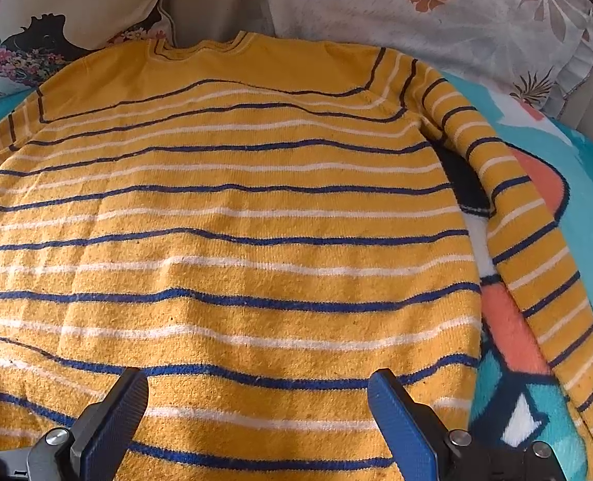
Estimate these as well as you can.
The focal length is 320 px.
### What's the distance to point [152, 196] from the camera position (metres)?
Approximately 0.196 metres.

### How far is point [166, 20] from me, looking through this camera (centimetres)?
32.4 centimetres from the camera.

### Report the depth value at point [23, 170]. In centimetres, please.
I'd say 21.3 centimetres.

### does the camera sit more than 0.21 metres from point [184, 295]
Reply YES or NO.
NO

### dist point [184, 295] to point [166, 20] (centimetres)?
Roughly 38.3 centimetres.

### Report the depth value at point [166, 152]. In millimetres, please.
Close to 220 millimetres.

